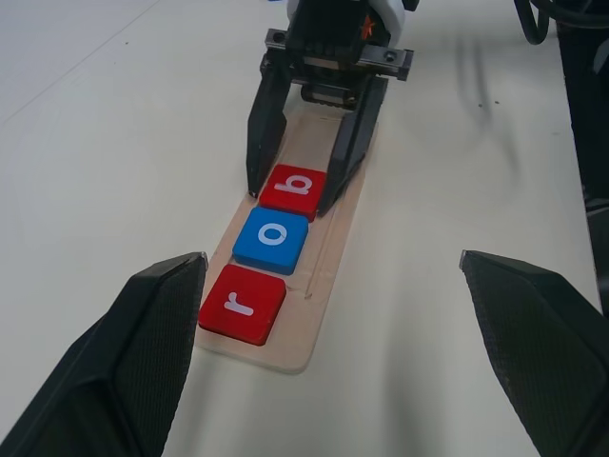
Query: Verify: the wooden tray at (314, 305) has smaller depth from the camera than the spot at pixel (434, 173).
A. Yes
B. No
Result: A.
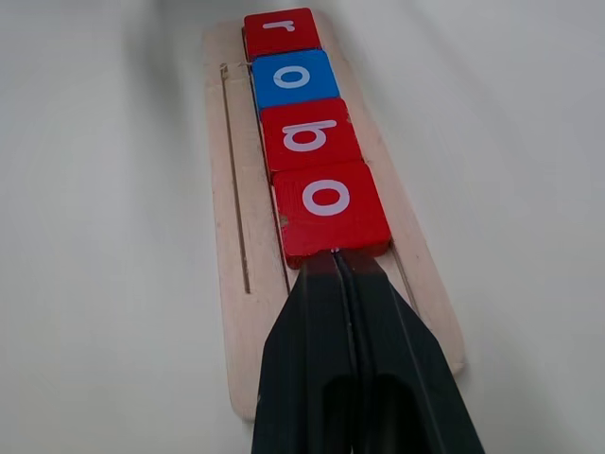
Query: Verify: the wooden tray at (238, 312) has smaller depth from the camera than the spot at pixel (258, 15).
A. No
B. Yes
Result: B.
